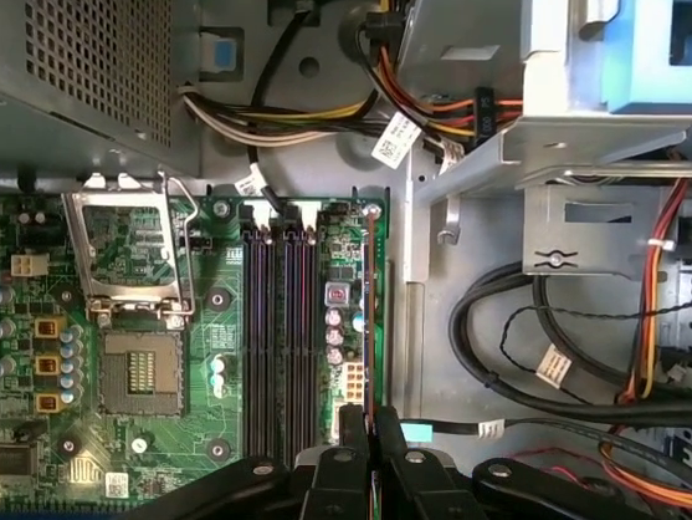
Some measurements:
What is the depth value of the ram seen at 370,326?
231 mm.
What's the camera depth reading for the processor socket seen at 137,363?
237 mm.
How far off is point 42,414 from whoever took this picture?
239 mm.
